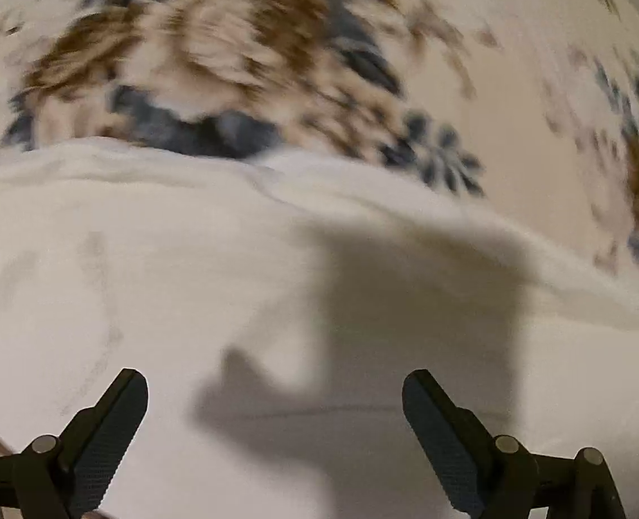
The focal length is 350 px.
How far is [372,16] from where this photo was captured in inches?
10.60

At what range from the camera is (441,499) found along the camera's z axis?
186 millimetres

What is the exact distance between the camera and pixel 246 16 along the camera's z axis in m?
0.258

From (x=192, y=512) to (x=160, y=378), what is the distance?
0.102 meters

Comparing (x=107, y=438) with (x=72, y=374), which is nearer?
(x=107, y=438)

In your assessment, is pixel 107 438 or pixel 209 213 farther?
pixel 209 213

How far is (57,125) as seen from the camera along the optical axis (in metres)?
0.229

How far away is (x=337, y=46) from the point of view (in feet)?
0.840

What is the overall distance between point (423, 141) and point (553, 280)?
0.150 meters

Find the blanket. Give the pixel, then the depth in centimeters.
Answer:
(214, 22), 25.4 centimeters

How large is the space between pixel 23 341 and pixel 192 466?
181mm

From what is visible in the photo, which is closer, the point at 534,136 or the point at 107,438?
the point at 107,438

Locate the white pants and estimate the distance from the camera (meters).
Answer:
(180,298), 0.217 meters

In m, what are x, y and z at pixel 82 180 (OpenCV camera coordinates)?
(-0.192, -0.069, 0.230)

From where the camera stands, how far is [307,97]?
0.805 ft

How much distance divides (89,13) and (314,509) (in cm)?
55.0

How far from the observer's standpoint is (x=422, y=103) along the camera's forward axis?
259 mm

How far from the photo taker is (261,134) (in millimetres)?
241

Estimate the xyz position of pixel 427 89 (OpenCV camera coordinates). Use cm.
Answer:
(9.8, -14.7, 26.3)
